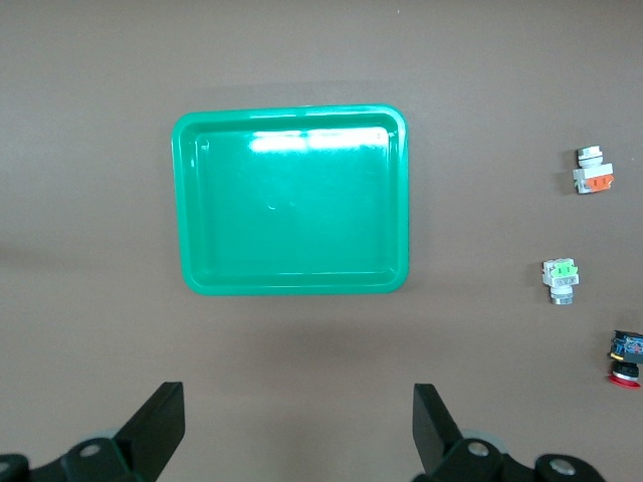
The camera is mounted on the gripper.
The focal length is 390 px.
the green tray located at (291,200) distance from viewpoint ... 58 cm
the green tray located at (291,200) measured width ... 33 cm
